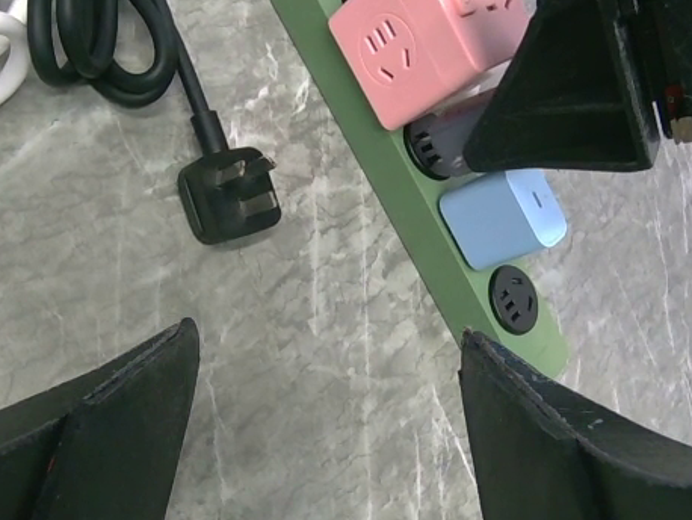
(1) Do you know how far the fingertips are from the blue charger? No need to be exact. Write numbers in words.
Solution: Fourteen centimetres
